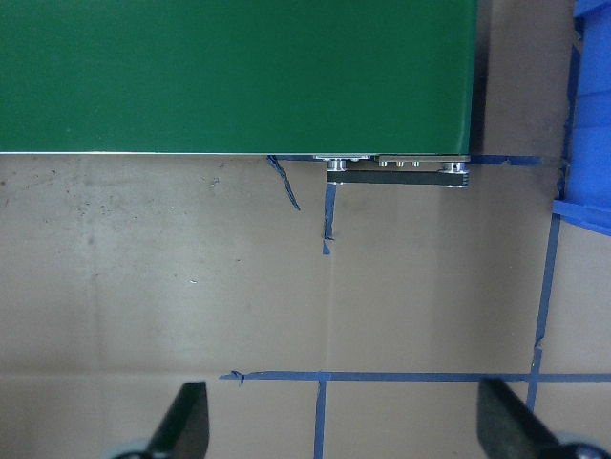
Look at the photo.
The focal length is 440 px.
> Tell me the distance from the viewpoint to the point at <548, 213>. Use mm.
around 464 millimeters
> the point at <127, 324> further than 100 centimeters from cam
no
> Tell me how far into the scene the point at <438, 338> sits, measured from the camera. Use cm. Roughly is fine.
around 49 centimeters
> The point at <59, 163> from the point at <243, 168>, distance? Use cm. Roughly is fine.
around 18 centimeters
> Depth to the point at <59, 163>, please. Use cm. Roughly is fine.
around 44 centimeters
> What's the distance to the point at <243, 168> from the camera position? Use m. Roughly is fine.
around 0.45 meters
